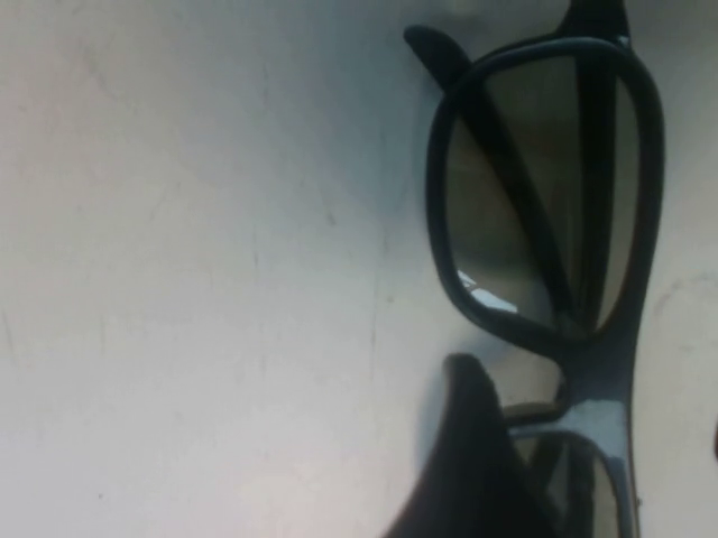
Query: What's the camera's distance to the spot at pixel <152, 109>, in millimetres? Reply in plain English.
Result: The estimated depth of the spot at pixel <152, 109> from the camera is 150mm.
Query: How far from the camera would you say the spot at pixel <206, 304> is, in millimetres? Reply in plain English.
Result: The camera is separated from the spot at pixel <206, 304> by 160mm.
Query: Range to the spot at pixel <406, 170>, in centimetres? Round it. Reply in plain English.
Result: The spot at pixel <406, 170> has a depth from the camera of 16cm.
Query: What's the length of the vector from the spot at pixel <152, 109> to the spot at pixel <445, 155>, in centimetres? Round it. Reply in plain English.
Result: The estimated distance from the spot at pixel <445, 155> to the spot at pixel <152, 109> is 7cm.
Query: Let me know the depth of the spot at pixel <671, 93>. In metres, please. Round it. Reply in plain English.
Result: The spot at pixel <671, 93> has a depth from the camera of 0.16m.
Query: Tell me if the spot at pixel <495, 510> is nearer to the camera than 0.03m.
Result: no
